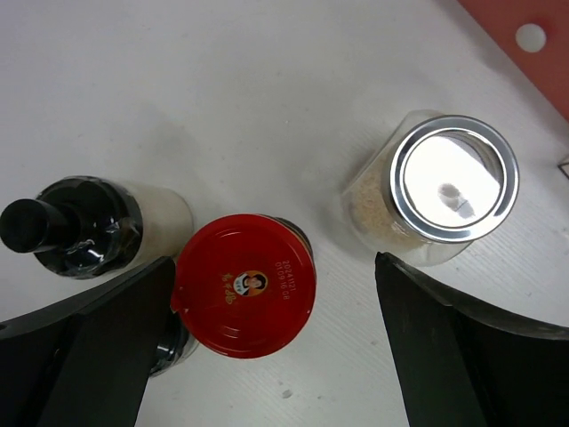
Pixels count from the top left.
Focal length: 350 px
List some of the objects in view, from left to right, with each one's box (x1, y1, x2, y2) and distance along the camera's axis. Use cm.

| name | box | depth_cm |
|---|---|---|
| dark glass bottle | [0, 176, 191, 278] | 17.2 |
| glass jar | [149, 311, 198, 377] | 18.4 |
| jar with red lid | [172, 214, 316, 359] | 15.7 |
| glass jar | [341, 110, 519, 267] | 18.6 |

